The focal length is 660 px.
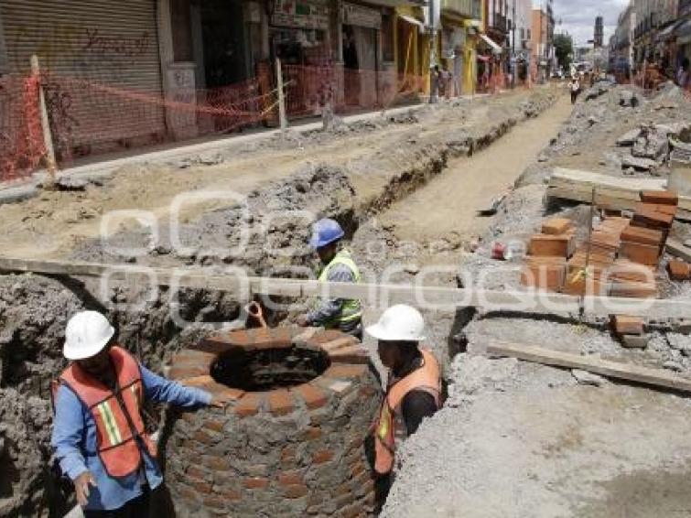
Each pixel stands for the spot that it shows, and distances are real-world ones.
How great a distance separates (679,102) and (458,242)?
911cm

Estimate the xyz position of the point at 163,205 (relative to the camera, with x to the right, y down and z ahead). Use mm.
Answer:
(-2322, -683, 8494)

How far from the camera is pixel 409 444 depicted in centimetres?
346

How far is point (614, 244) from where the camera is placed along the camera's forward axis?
18.5ft

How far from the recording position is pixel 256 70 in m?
17.6

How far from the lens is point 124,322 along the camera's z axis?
564cm

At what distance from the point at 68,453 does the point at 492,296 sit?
9.74ft

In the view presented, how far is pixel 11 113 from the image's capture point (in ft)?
34.2

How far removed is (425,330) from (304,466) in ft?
11.3

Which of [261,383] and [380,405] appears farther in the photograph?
[261,383]

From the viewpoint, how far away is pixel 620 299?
15.5 ft

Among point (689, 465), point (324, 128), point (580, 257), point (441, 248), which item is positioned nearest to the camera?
point (689, 465)

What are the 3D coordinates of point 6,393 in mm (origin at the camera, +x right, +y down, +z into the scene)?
(-2313, 916, 4571)

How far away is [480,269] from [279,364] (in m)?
2.23

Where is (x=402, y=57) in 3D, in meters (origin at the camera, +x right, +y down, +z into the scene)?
(2.70, -9.61, 31.47)

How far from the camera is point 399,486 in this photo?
10.7 ft

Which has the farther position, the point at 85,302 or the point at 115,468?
the point at 85,302

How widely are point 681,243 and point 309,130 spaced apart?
1156 cm

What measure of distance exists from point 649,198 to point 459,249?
3.98 metres

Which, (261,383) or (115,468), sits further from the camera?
(261,383)

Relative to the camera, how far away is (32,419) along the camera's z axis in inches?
183

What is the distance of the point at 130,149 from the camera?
1335 centimetres

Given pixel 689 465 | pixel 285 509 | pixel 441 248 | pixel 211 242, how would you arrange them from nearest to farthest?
pixel 689 465 < pixel 285 509 < pixel 211 242 < pixel 441 248
